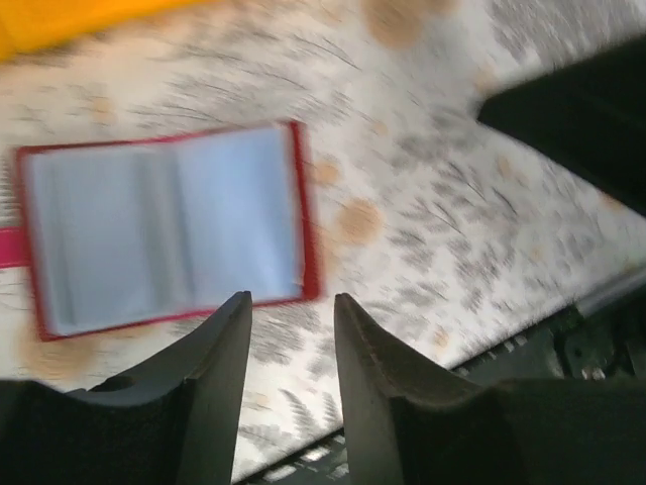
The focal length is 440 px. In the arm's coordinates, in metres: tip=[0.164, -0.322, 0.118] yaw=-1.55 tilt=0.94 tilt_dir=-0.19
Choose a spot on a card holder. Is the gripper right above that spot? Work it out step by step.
Card holder: pixel (163, 228)
Where the gripper would land: (247, 285)
Offset right in the picture ~ -0.046 m
Offset up in the picture ~ 0.032 m
Picture right, in the arm's axes = (cos(yaw), sin(yaw)) = (cos(-1.55), sin(-1.55)) = (0.021, -1.000)
Picture up, in the arm's axes = (-sin(yaw), cos(yaw)) = (1.000, 0.021)
Move = offset right * picture right + offset up * picture up = -0.046 * (0.021, -1.000) + 0.032 * (1.000, 0.021) = (0.031, 0.047) m
Goal = tip + move = (0.164, -0.322) + (0.031, 0.047) = (0.195, -0.275) m
Length of the move = sqrt(0.031**2 + 0.047**2) = 0.056 m
Lined up (within 0.02 m)? 0.056 >= 0.02, so no
